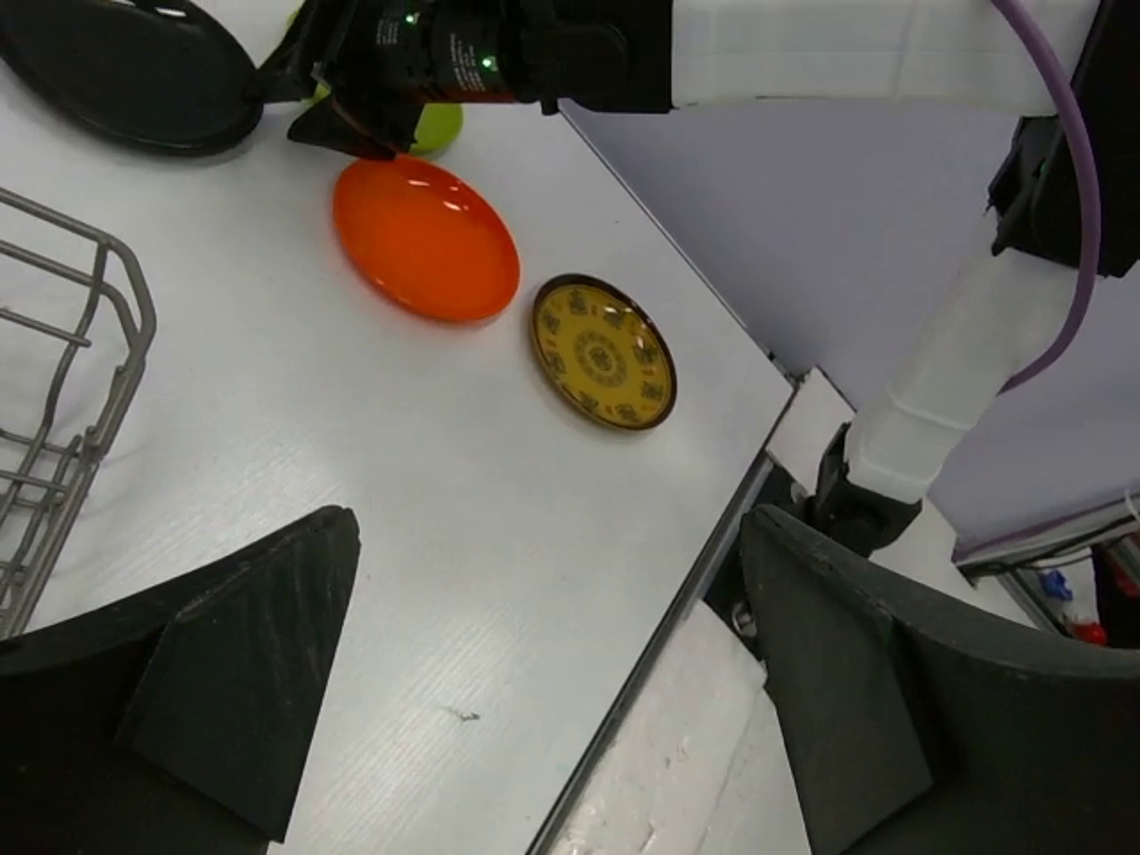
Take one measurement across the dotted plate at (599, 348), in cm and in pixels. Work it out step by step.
Physical size ~ 15.1 cm
Edge pixels: (539, 290), (666, 417)
Apparent size = sqrt((666 - 539)**2 + (417 - 290)**2) = 180 px
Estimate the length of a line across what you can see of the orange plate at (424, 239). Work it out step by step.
Physical size ~ 15.0 cm
Edge pixels: (340, 175), (508, 301)
Apparent size = sqrt((508 - 340)**2 + (301 - 175)**2) = 210 px
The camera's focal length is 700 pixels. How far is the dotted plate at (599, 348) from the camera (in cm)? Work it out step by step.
Depth = focal length * physical size / apparent size = 700 * 15.1 / 180 = 58.7 cm
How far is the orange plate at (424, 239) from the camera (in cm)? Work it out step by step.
Depth = focal length * physical size / apparent size = 700 * 15.0 / 210 = 50.0 cm
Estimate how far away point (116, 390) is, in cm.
26.8
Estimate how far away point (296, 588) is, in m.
0.12
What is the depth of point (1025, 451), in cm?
75.0
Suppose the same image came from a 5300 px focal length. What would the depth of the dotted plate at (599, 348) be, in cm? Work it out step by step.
Depth = focal length * physical size / apparent size = 5300 * 15.1 / 180 = 444.6 cm
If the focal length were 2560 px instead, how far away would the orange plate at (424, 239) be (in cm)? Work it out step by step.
Depth = focal length * physical size / apparent size = 2560 * 15.0 / 210 = 182.9 cm
